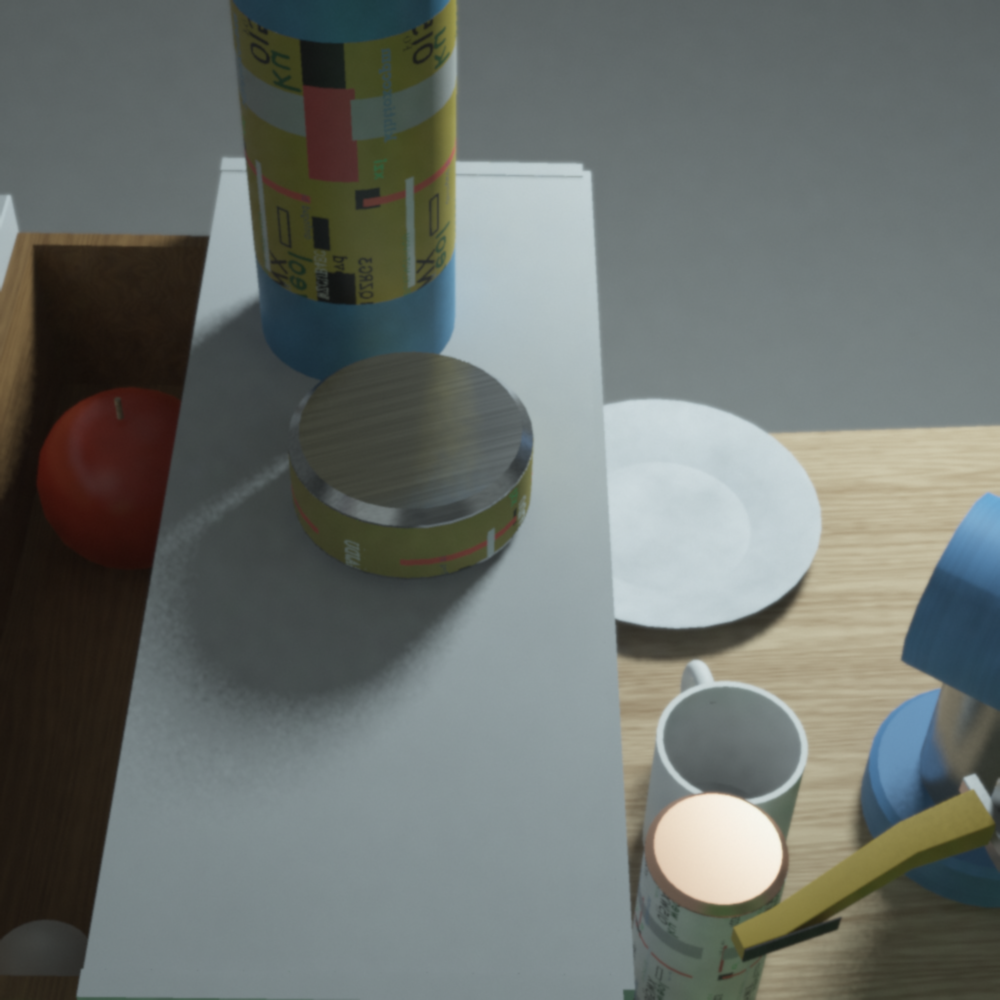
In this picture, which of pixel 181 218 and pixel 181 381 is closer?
pixel 181 381

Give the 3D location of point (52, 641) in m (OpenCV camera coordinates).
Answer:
(-0.184, 0.058, 0.749)

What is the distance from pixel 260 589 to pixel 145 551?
0.444ft

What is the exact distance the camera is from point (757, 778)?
0.978 meters

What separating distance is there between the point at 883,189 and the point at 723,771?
5.128ft

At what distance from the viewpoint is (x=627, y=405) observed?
1.176 m

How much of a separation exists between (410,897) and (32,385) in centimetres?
35.3

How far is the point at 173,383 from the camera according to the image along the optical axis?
2.801 feet

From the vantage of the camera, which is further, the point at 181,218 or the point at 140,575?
the point at 181,218

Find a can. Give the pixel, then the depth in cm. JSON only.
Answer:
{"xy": [704, 896], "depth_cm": 81.4}

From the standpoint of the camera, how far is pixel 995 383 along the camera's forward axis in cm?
214.7

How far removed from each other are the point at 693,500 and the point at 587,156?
1372 millimetres

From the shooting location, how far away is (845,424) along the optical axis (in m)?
2.095

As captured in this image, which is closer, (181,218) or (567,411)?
(567,411)

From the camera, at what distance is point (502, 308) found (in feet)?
2.377

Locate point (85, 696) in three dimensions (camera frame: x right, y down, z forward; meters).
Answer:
(-0.166, 0.079, 0.731)

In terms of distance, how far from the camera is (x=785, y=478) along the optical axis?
1.139 metres

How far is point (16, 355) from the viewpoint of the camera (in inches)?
30.25
